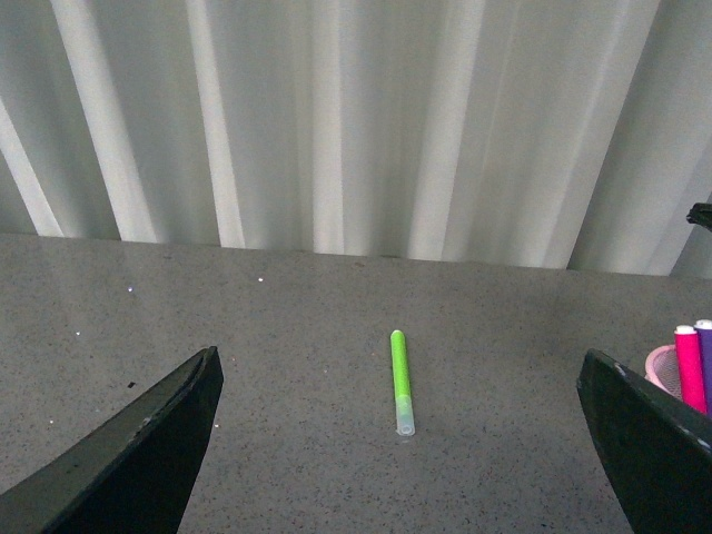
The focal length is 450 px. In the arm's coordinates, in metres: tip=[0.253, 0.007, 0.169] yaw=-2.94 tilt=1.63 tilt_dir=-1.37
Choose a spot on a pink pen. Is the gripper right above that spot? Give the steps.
Pink pen: at (685, 336)
Spot straight below the gripper: below the image
Gap right in the image ≈ 0.226 m
Gap up in the image ≈ 0.173 m
Image right, in the arm's axes = (cos(yaw), sin(yaw)) = (cos(-2.94), sin(-2.94)) = (-0.980, -0.200)
Image up, in the arm's axes = (-sin(yaw), cos(yaw)) = (0.200, -0.980)
Move = gap right × image right + gap up × image up = 0.226 × (-0.980, -0.200) + 0.173 × (0.200, -0.980) = (-0.187, -0.215) m
Target = tip + move = (0.253, 0.007) + (-0.187, -0.215) = (0.066, -0.208) m
Distance to move = √((-0.187)² + (-0.215)²) = 0.285 m
Lined up (within 0.02 m)? 0.285 ≥ 0.02, so no
